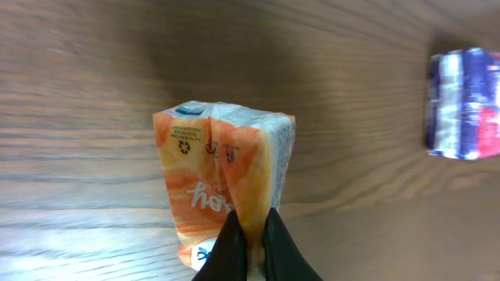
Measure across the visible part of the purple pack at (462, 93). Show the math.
Physical span ≈ 13.1 cm
Opposite edges: (462, 50), (462, 159)
Apparent span = 159 - 50 = 109 px
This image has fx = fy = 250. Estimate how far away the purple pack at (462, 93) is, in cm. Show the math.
Distance = focal length × physical span / apparent span = 250 × 13.1 / 109 = 30.0 cm
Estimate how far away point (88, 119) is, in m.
0.175
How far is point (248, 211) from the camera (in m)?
0.081
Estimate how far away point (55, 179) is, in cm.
16.8
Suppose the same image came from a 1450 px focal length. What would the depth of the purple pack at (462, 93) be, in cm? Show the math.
Distance = focal length × physical span / apparent span = 1450 × 13.1 / 109 = 174.3 cm
